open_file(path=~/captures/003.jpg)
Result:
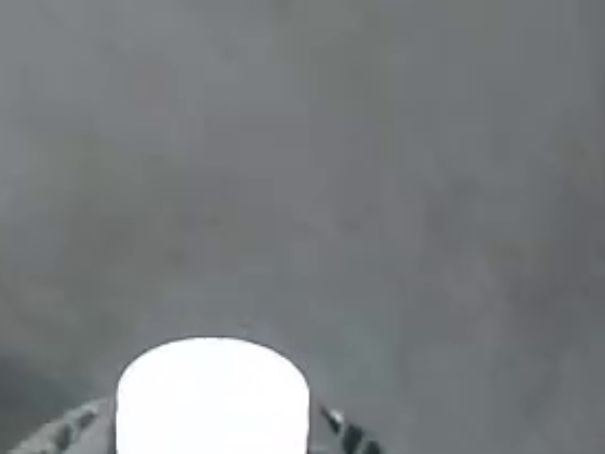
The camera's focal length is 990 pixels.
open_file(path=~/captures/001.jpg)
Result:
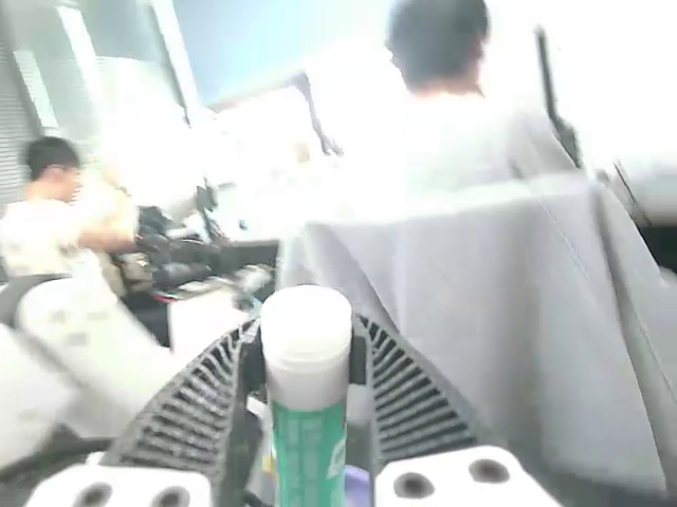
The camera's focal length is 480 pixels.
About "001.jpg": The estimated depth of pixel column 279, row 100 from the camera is 257 centimeters.
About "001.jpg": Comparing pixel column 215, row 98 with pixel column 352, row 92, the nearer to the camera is pixel column 352, row 92.
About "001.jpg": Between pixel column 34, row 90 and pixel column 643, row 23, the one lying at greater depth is pixel column 34, row 90.
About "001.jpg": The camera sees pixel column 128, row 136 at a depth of 279 centimeters.
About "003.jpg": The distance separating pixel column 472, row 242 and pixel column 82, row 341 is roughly 12 centimeters.
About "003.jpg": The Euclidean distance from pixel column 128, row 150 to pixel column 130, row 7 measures 4 centimeters.
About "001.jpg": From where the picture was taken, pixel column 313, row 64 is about 242 centimeters away.
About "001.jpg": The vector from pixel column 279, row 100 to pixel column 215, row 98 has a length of 47 centimeters.
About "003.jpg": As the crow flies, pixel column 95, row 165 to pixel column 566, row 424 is 16 centimeters.
